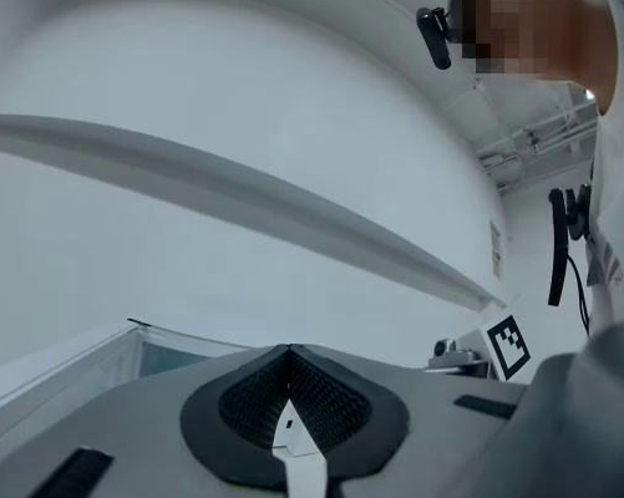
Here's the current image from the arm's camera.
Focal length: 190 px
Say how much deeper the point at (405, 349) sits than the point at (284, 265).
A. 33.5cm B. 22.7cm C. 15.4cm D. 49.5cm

B. 22.7cm

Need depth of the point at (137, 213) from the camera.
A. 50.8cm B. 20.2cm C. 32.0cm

A. 50.8cm

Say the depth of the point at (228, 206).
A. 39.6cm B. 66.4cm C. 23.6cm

B. 66.4cm

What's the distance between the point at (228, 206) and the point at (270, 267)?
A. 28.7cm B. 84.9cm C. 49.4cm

A. 28.7cm

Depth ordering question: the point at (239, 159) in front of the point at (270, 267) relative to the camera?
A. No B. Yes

B. Yes

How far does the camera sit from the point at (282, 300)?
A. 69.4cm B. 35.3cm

A. 69.4cm

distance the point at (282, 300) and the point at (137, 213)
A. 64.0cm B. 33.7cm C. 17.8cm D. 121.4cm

A. 64.0cm

